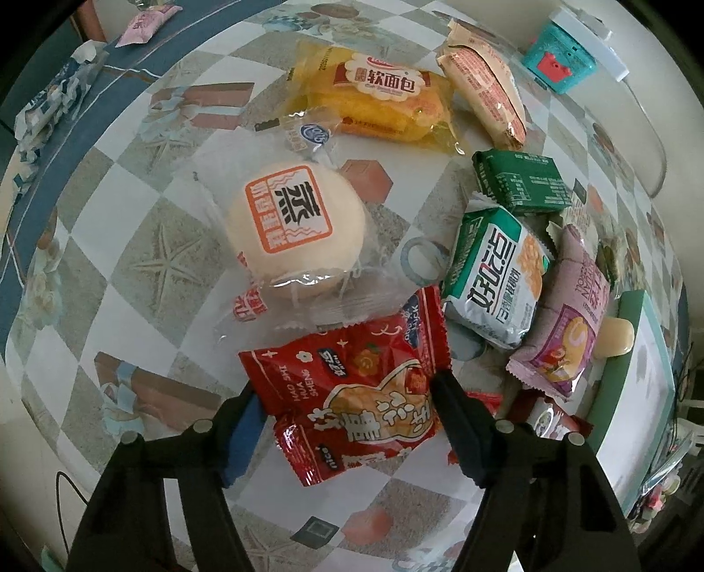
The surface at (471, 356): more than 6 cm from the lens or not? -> Yes
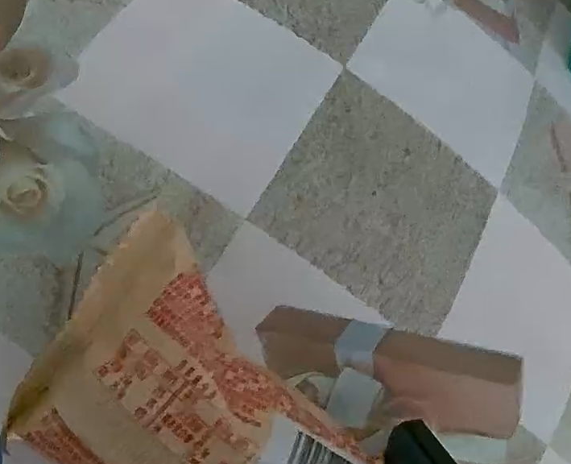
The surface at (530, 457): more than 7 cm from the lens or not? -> Yes
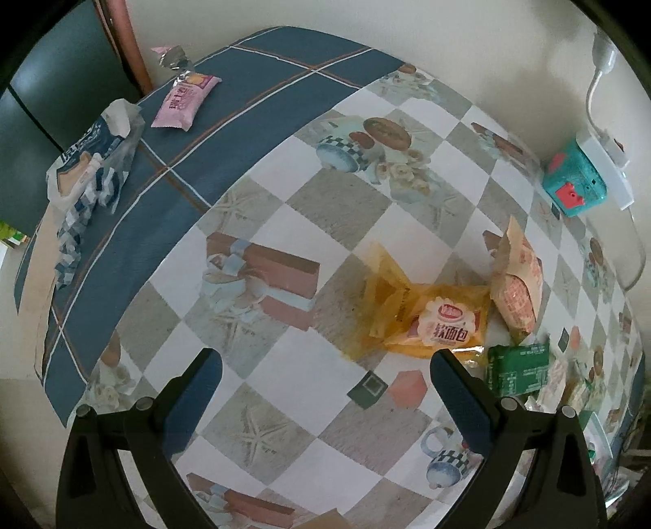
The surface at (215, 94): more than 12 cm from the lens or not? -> Yes
